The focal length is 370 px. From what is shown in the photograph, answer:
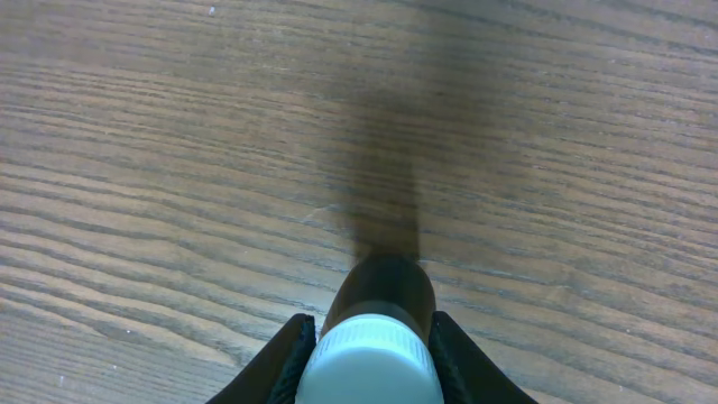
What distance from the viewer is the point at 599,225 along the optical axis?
174mm

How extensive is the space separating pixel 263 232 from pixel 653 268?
19.0 cm

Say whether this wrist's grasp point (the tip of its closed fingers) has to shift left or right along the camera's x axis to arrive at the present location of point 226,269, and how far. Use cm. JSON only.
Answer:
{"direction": "left", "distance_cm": 7.0}

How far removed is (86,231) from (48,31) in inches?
4.68

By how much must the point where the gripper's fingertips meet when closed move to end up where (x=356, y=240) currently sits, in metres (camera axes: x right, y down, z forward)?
(-0.002, -0.015, 0.089)

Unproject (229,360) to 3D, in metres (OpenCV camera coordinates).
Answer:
(-0.068, 0.081, 0.186)

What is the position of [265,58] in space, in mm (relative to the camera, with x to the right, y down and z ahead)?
(-52, -77, 195)

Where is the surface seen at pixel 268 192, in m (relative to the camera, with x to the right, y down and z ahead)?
(-0.048, -0.006, 0.190)

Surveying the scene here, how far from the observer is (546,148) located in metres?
0.178

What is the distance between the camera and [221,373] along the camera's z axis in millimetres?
186

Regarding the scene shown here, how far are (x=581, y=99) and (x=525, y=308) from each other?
106 mm

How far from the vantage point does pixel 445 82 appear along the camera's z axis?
0.607 ft

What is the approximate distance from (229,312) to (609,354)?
0.186m

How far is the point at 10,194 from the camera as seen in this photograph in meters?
0.204

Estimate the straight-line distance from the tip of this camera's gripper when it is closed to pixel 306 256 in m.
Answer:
0.095

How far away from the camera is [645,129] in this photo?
0.573ft

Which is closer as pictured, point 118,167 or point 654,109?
point 654,109

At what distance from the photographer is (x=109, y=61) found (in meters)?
0.204

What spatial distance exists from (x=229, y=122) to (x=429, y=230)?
11.9cm

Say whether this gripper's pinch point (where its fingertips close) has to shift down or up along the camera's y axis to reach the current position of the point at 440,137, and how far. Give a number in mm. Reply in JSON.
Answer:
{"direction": "up", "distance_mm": 67}

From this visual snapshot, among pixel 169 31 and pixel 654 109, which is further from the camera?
pixel 169 31

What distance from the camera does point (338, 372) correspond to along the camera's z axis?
6.8 cm

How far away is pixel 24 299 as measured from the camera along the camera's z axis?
198mm

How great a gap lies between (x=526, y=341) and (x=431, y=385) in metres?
0.134

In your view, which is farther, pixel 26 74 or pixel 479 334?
pixel 26 74
